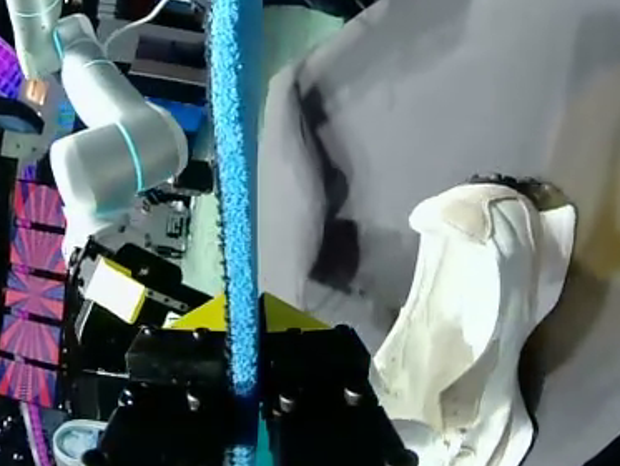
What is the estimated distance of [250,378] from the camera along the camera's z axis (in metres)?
0.078

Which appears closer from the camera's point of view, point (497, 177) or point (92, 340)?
point (497, 177)

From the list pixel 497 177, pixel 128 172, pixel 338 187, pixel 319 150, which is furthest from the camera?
pixel 319 150

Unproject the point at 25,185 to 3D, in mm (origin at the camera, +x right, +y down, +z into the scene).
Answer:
(-5263, -639, 4969)

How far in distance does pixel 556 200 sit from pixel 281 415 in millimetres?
242

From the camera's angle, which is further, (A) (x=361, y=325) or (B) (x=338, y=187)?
(B) (x=338, y=187)

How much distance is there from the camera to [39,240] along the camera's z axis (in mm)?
5144

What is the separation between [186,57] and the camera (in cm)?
504.3

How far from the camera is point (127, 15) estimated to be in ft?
14.724

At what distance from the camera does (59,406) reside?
16.208 ft

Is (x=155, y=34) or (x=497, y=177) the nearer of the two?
(x=497, y=177)

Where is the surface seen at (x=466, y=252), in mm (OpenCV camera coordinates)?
(100, 16, 211)

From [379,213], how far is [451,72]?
189 mm

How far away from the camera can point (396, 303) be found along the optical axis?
0.387m

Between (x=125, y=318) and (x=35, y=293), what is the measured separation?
6916 mm

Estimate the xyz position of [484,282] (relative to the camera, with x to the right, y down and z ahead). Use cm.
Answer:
(10.5, 3.3, 19.2)

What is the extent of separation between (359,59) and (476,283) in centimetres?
40.9

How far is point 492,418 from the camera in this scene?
182mm

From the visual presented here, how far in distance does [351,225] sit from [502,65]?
11.44 inches

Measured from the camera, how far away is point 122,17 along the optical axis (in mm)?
4479

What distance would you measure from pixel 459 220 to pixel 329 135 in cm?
41.3

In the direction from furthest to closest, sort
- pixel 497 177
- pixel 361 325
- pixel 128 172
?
1. pixel 361 325
2. pixel 128 172
3. pixel 497 177

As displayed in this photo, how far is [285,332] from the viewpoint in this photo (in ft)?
0.295
